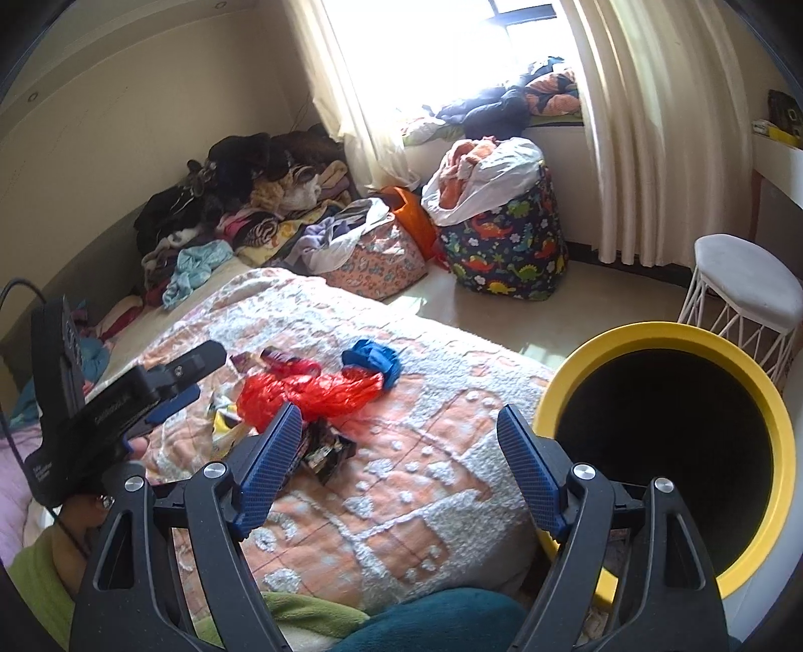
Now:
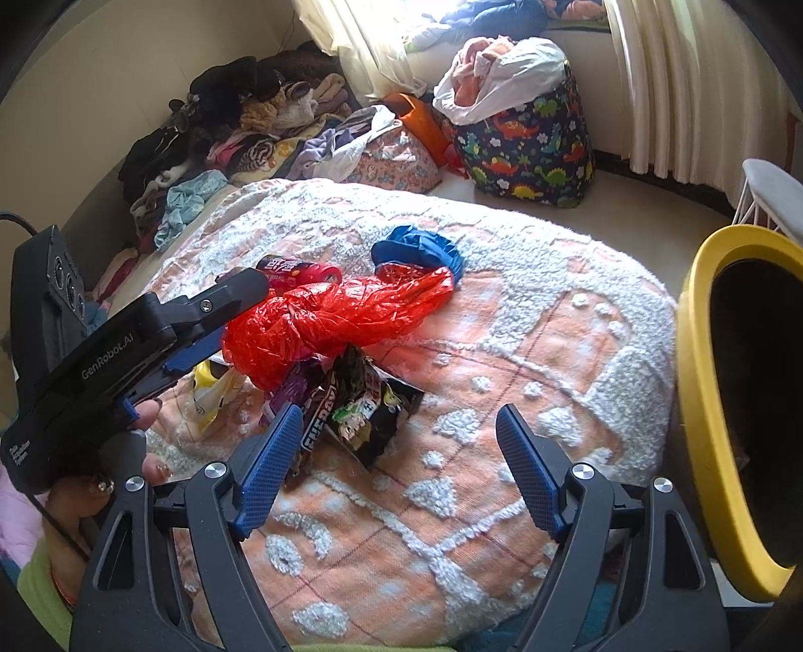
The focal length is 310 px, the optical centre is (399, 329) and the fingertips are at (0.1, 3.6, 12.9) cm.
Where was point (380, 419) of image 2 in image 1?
[331, 456]
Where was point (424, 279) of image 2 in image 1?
[366, 380]
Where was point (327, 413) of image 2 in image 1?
[303, 453]
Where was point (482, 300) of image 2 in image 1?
[408, 394]
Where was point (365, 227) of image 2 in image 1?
[341, 334]
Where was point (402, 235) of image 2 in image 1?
[361, 347]
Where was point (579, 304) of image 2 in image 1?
[470, 398]
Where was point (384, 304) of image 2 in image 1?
[341, 393]
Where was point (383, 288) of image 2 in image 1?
[342, 383]
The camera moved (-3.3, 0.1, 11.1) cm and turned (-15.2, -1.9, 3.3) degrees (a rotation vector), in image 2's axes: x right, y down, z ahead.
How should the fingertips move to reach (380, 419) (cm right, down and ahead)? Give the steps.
Same point in image 1: (331, 456)
Lens distortion: too large to triangulate
Depth by eye ≈ 13.5 cm
Right of the camera ≈ -0.9 cm
Down from the camera ≈ 4.1 cm
Offset = (right, down, depth) - fingertips = (-0.9, 4.1, 13.5) - (0.1, 3.6, 12.9) = (-1.0, 0.5, 0.6) cm
Between the fingers? yes
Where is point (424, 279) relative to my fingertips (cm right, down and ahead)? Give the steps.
Same point in image 1: (366, 380)
Lens distortion: small
Without the rotation = (366, 380) rotated by (15.2, 1.9, -3.3) degrees = (377, 299)
Shift in x = 377 - 424 = -47 px
Pixels from centre = 377 - 399 = -22 px
Depth = (focal length × move right - pixels from centre × move ahead) / shift = (310 × (-3.3) - (-22) × 11.1) / (-47) = (-1023 - (-244.2)) / (-47) = -778.8 / (-47) = 16.6 cm
Right of the camera = (x - centre x) × depth / focal length = (424 - 399) × 16.6 / 310 = 1.3 cm
Down from the camera = (y - centre y) × depth / focal length = (279 - 329) × 16.6 / 310 = -2.7 cm
Offset = (right, down, depth) - fingertips = (1.3, -2.7, 16.6) - (0.1, 3.6, 12.9) = (1.2, -6.3, 3.7) cm
Between the fingers? no
